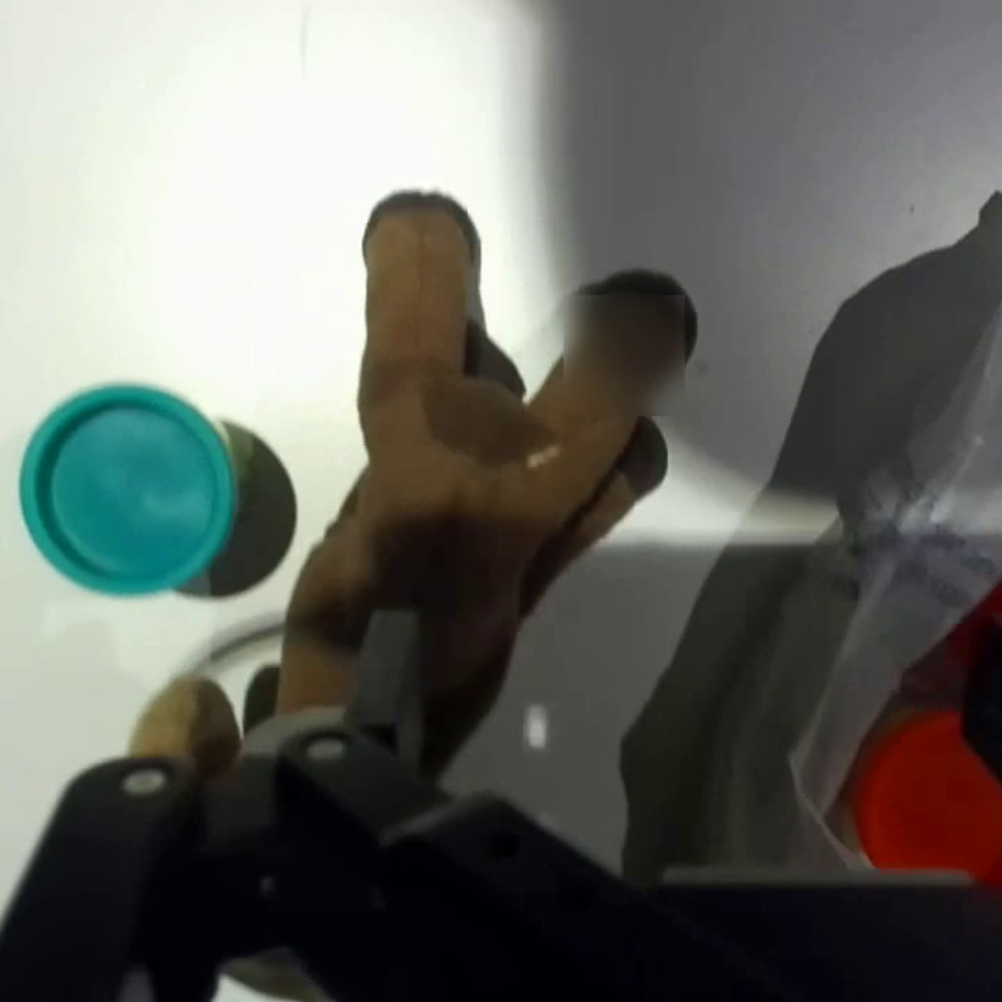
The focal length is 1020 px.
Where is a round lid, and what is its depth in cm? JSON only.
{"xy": [127, 475], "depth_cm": 25.0}
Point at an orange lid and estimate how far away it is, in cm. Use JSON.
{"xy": [937, 816], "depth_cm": 25.7}
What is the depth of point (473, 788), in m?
0.32
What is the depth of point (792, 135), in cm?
29.6
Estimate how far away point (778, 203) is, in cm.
29.8
